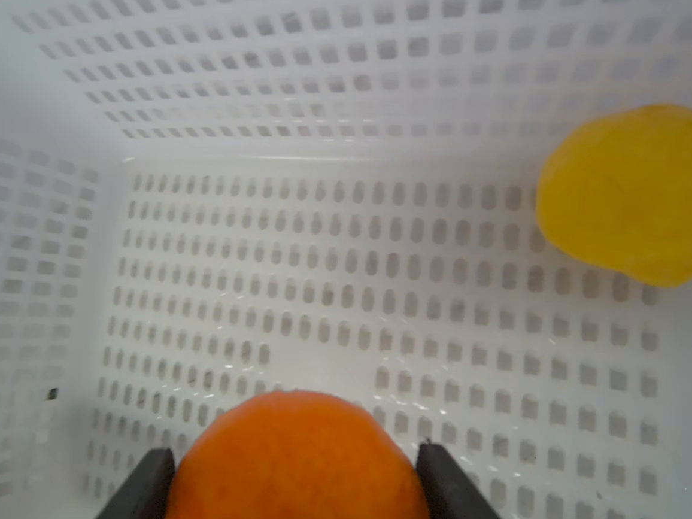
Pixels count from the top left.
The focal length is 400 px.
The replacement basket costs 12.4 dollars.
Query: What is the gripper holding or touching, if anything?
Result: The gripper seems to be holding a round orange object between its dark fingers.
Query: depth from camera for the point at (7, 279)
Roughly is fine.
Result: Approximately 18 cm
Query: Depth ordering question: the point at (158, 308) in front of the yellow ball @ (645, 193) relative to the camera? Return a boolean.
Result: False
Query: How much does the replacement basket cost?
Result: The replacement basket costs 12.4 dollars.
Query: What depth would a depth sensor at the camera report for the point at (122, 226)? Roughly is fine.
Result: Approximately 22 cm
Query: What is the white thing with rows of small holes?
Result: A plastic basket
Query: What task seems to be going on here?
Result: The gripper seems to be picking up or putting down an item in a basket.
